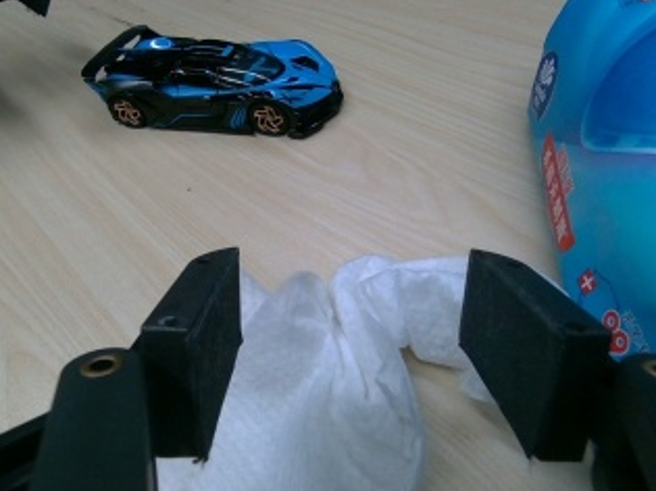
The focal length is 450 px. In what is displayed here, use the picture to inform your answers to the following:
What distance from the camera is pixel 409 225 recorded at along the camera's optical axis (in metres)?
0.201

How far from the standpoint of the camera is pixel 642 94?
0.142 metres

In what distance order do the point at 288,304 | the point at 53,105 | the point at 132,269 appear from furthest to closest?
the point at 53,105
the point at 132,269
the point at 288,304

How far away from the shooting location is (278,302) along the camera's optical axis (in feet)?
0.535

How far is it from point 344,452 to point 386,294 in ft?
0.174

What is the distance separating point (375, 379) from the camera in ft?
0.473

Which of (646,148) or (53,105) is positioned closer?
(646,148)

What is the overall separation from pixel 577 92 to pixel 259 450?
0.168 metres

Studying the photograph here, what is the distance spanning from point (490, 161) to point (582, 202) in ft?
0.262

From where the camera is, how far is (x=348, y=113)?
264 mm

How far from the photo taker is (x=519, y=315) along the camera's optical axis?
79 millimetres

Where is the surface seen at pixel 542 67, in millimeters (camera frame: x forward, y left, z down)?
(210, -98, -81)

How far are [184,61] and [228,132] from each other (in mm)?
51

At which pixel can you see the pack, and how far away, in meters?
(648,175), 0.128 meters

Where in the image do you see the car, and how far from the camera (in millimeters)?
[215, 86], 252 millimeters

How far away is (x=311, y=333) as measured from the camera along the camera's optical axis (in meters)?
0.160

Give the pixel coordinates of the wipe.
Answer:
(325, 394)

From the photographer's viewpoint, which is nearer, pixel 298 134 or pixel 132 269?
pixel 132 269

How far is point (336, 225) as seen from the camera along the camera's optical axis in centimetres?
20.4

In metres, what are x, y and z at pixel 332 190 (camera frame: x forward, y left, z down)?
(0.220, -0.002, -0.027)
